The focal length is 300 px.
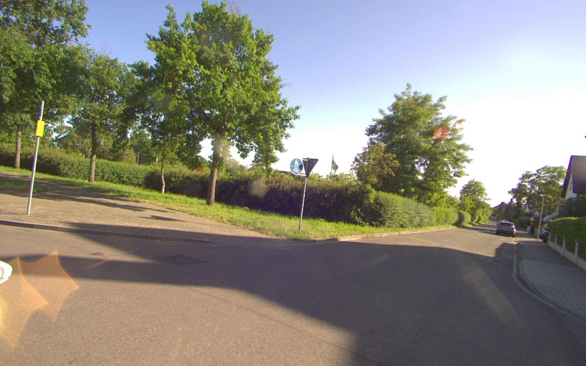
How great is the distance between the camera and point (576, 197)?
4105 cm

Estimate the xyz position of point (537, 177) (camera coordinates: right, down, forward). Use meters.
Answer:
(48.63, -2.68, 60.26)

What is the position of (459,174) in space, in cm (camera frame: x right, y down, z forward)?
(1463, -146, 2674)

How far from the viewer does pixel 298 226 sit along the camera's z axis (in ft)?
43.5

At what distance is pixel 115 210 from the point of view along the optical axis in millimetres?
11201

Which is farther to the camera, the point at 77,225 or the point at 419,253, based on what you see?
the point at 419,253

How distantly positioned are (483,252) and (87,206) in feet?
56.2

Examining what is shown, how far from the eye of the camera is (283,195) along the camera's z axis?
810 inches

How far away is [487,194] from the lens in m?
66.5

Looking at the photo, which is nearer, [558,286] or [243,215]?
[558,286]

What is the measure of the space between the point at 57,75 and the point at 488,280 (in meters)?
17.0

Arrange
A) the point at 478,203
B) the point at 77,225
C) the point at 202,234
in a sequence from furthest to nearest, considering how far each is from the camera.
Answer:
the point at 478,203 > the point at 202,234 > the point at 77,225

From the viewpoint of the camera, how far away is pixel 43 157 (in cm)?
3065

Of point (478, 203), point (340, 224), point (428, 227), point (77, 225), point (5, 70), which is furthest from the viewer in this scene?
point (478, 203)

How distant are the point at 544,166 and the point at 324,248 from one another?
234ft

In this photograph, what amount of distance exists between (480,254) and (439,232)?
11.8m

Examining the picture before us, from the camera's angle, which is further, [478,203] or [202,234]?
[478,203]

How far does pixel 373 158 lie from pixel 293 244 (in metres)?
9.59

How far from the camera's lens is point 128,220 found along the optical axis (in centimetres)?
941

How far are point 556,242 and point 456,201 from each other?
70.0 ft

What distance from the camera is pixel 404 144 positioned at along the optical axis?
1058 inches

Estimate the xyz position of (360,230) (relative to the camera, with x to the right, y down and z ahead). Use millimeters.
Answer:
(3364, 1925, 15236)

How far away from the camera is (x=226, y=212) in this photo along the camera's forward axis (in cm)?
1466
